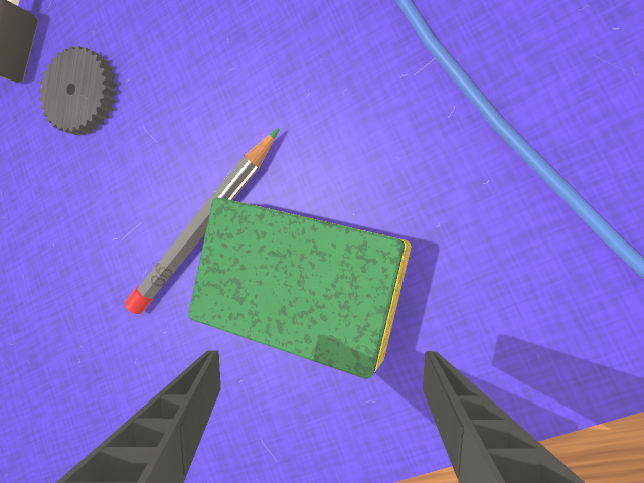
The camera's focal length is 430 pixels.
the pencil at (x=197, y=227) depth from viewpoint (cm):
21.7
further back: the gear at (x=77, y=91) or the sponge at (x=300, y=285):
gear
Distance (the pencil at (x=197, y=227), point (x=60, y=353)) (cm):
12.5
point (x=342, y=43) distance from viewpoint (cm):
20.6
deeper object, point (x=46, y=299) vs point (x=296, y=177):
point (x=46, y=299)
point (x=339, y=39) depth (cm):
20.6
